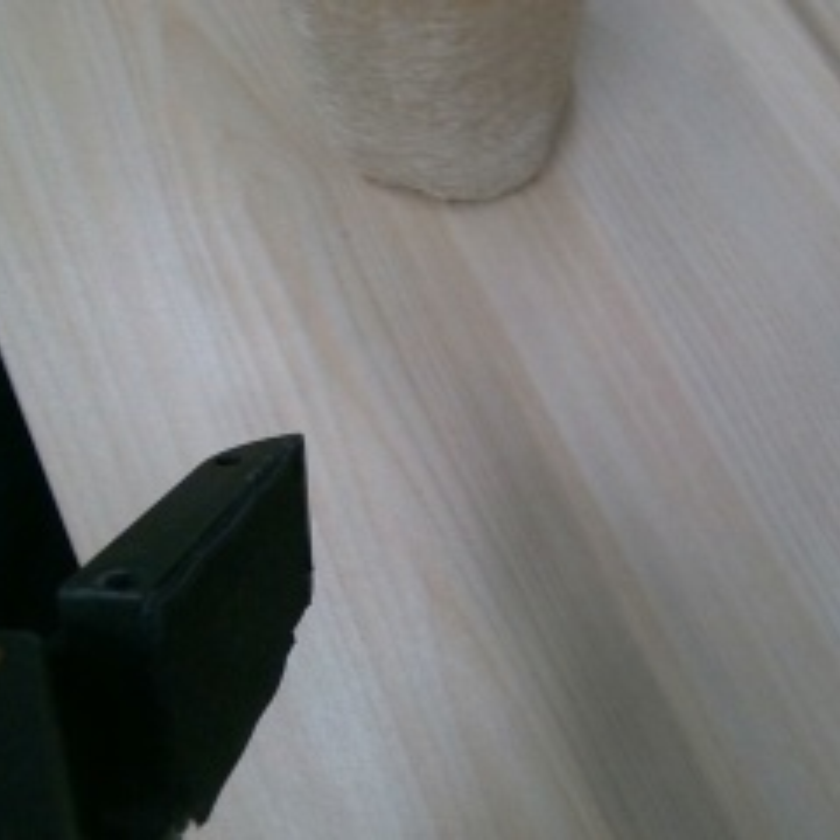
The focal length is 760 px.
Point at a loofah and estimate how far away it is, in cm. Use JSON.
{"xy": [439, 75], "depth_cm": 14.1}
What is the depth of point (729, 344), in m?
0.169
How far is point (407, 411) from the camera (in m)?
0.171
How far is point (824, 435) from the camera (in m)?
0.164
